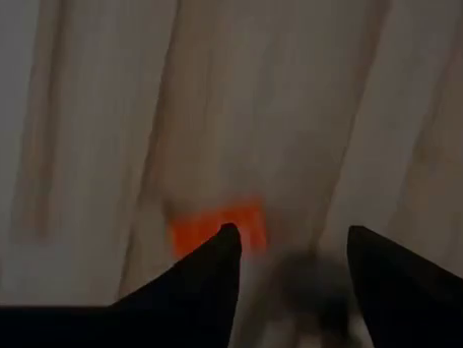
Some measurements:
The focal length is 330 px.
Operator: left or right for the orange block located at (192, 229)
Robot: left
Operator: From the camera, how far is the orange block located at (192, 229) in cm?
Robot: 22.6
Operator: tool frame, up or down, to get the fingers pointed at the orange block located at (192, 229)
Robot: down
